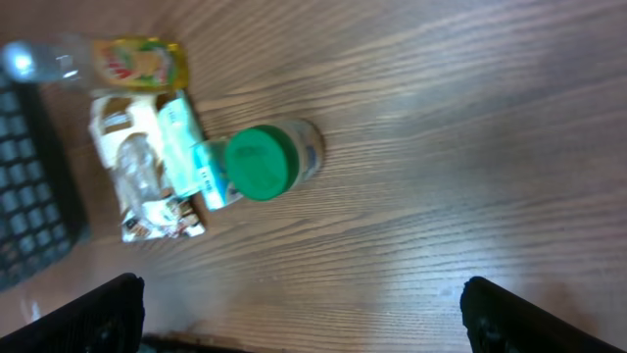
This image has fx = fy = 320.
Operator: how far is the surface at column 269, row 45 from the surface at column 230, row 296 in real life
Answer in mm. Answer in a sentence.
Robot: From the surface at column 230, row 296 to the surface at column 269, row 45 it is 347 mm.
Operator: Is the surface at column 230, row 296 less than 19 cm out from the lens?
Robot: No
